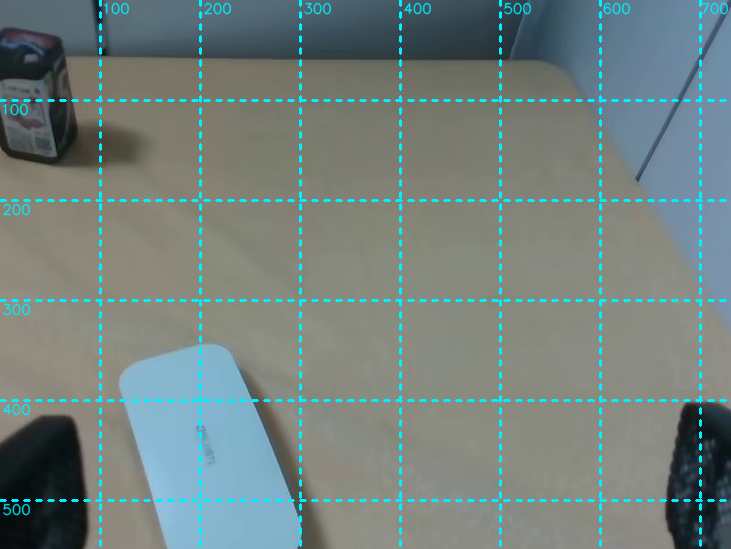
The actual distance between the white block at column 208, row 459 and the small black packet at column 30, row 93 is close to 27.7 cm.
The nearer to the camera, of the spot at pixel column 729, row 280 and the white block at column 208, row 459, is the white block at column 208, row 459.
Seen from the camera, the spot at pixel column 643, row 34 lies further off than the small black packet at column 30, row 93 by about 9.5 cm.
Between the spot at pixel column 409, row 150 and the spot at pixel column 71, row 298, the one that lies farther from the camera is the spot at pixel column 409, row 150.
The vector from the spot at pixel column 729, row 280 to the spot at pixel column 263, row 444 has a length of 32.4 cm.
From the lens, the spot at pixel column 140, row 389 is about 39.7 cm away.
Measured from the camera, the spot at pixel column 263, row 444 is 38.5 cm away.
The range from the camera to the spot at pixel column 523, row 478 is 42.5 cm.
